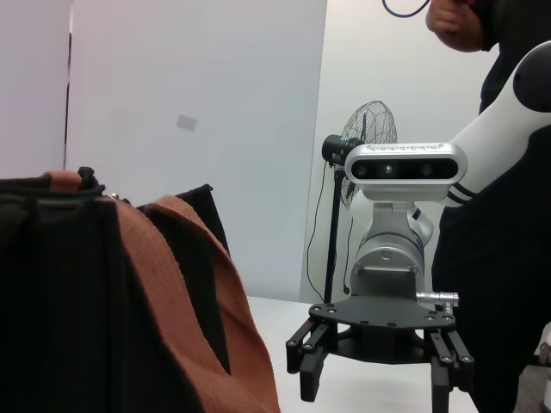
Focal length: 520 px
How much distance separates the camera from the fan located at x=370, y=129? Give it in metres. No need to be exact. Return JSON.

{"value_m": 2.49}

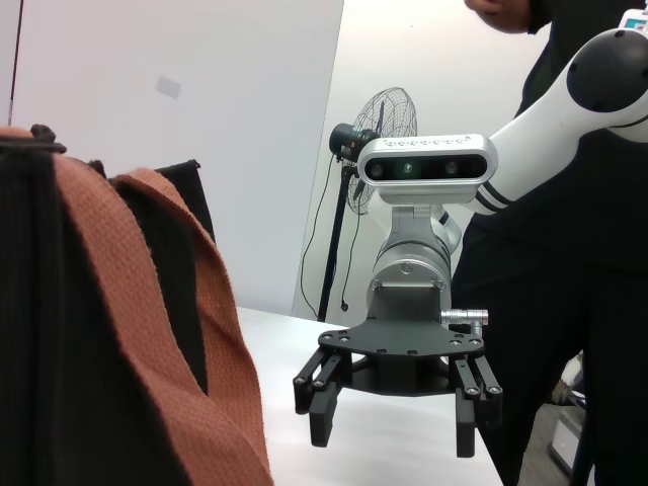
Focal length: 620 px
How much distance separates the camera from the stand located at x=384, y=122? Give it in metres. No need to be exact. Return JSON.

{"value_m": 2.50}

